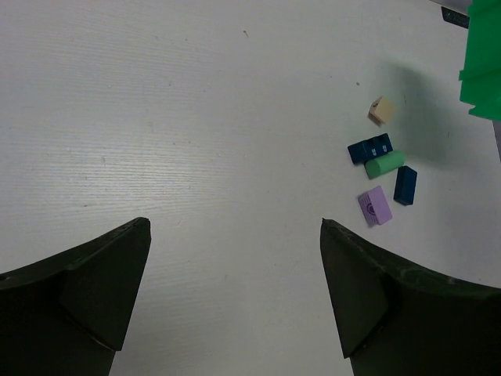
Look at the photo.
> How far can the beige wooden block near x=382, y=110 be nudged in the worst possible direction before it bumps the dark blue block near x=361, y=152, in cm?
3.0 centimetres
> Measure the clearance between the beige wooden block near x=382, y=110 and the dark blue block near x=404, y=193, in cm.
7.8 centimetres
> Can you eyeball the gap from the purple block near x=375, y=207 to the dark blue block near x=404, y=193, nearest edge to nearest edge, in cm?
4.6 centimetres
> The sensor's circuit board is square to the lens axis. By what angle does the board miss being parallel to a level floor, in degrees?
27°
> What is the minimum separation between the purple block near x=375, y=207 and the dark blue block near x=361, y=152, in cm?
4.0 centimetres
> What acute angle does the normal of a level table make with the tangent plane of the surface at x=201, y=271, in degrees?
90°
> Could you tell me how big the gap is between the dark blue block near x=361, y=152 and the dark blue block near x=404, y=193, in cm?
5.2 centimetres
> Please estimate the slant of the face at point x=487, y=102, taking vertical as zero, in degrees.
4°
